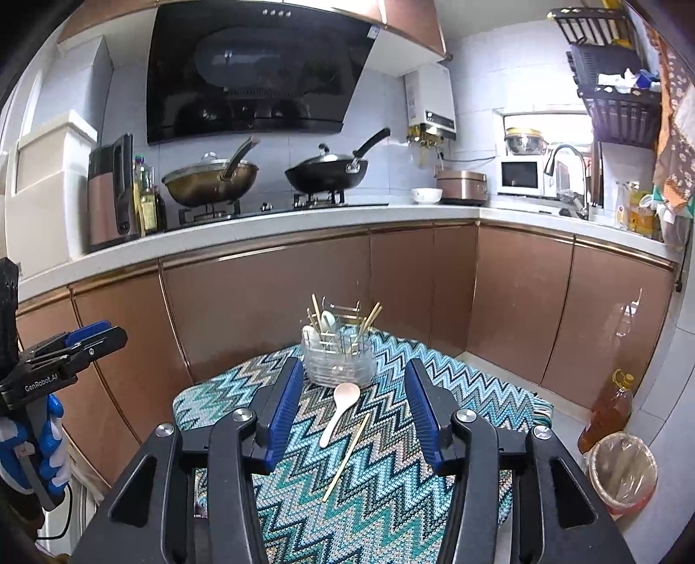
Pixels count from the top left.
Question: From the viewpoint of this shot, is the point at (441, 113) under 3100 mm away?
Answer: yes

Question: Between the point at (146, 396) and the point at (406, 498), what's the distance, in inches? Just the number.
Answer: 25.5

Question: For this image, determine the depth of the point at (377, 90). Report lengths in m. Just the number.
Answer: 1.227

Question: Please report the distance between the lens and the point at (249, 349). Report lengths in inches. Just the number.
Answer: 25.5

